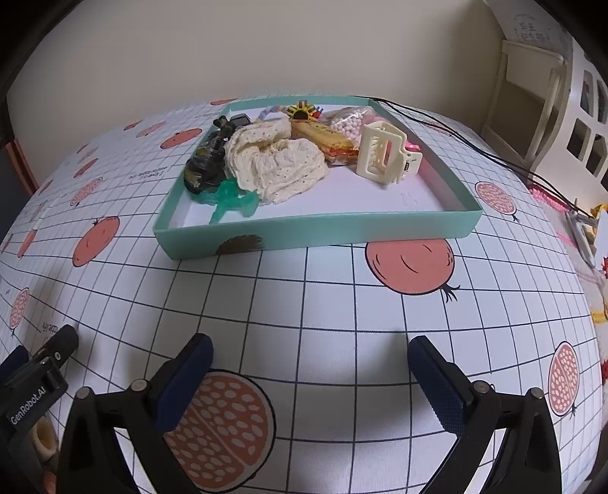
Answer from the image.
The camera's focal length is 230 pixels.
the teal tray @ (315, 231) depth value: 5.5 in.
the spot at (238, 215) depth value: 6.5 in.
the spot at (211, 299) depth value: 5.1 in.
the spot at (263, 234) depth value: 5.4 in.
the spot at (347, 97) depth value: 11.7 in.
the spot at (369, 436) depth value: 3.4 in.
